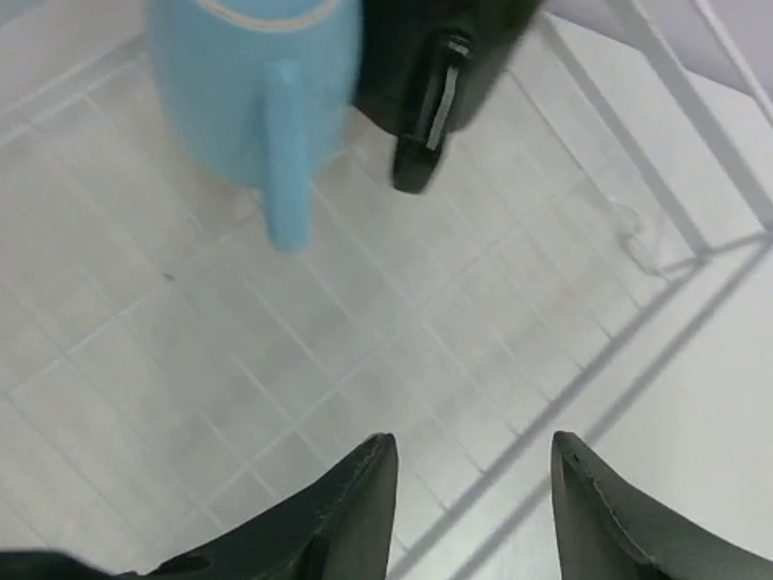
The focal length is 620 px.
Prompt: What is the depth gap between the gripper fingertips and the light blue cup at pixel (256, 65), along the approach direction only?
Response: 12.3 centimetres

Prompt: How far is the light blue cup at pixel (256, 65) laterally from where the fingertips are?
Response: left 7.1 centimetres

